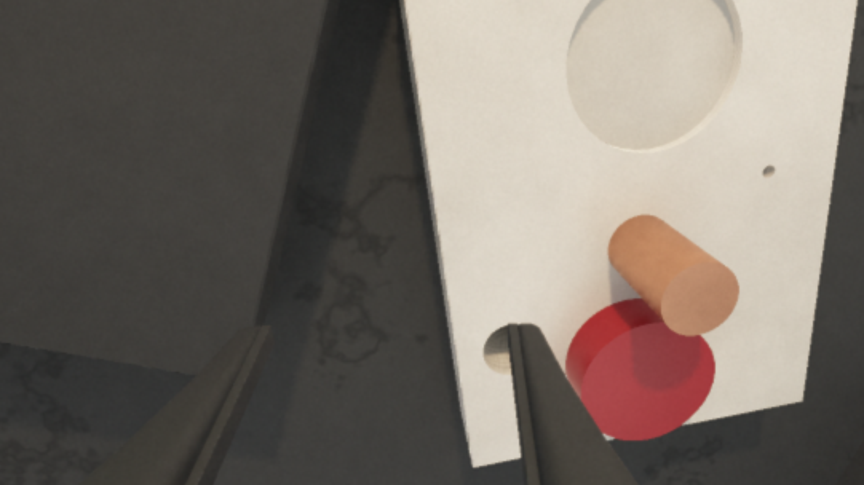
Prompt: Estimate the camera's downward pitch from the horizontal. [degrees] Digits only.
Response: 67

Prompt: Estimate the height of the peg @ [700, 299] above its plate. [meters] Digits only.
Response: 0.037

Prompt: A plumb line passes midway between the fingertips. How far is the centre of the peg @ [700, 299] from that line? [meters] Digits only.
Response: 0.083

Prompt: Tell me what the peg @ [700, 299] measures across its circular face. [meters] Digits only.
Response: 0.022

